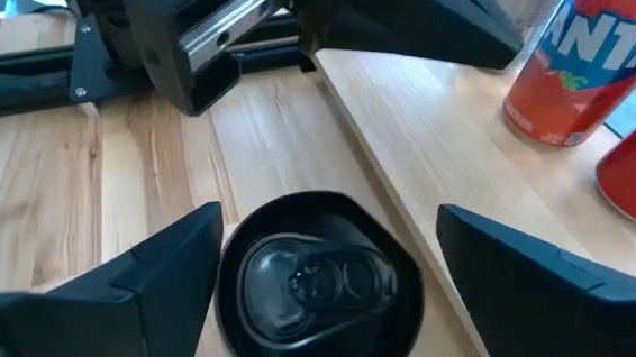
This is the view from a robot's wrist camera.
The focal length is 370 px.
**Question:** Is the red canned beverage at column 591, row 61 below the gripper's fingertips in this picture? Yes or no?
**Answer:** no

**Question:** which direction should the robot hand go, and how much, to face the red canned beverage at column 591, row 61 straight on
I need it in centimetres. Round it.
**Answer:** right: 16, up: 3

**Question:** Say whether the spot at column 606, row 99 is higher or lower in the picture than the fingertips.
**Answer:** higher

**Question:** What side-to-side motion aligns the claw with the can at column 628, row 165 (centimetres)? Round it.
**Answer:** right: 19

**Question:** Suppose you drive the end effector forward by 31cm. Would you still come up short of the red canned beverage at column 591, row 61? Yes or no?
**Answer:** no

